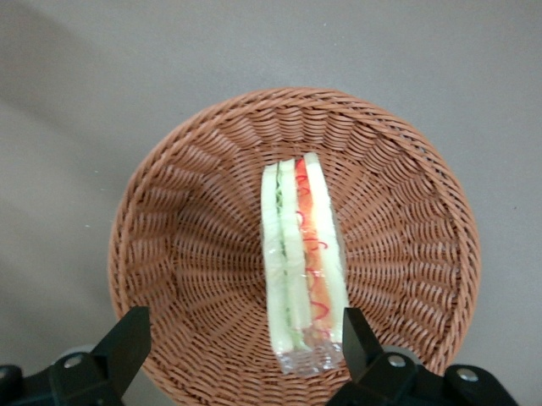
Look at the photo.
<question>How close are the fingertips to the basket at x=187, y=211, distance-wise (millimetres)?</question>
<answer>157</answer>
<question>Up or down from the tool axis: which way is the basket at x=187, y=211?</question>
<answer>up</answer>
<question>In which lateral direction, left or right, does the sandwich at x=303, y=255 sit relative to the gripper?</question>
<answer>right</answer>
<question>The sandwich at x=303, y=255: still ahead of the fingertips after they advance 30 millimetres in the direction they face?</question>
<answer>yep</answer>
